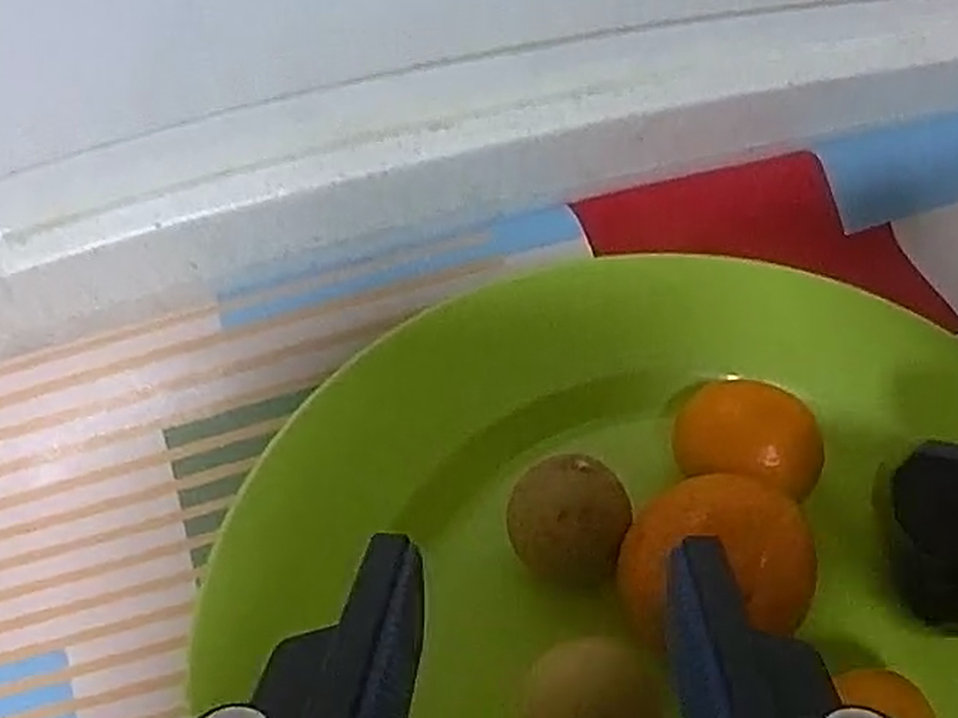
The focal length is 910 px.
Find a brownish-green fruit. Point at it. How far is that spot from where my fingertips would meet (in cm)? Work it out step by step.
Where the fingertips would meet: at (541, 566), depth ≈ 13.1 cm
Brownish-green fruit: at (566, 511), depth ≈ 18.4 cm
Ahead = object depth − fingertip depth = 18.4 − 13.1 = 5.3 cm
Right of the fingertips ≈ 0.5 cm
Down from the fingertips ≈ 0.3 cm
Straight-line distance = √(ahead² + right² + down²) = √(5.3² + 0.5² + 0.3²) = 5.3 cm
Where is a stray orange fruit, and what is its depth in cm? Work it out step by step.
Pixel: (756, 432)
Edge pixels: (676, 417), (824, 451)
Size in pixels = √((824 − 676)² + (451 − 417)²) = 152 px
Real size ≈ 3.5 cm
Distance = focal length × real size / size in pixels = 910 × 3.5 / 152 = 21.0 cm
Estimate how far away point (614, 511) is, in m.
0.185
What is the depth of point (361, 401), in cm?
21.0
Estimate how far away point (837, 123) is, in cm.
28.7
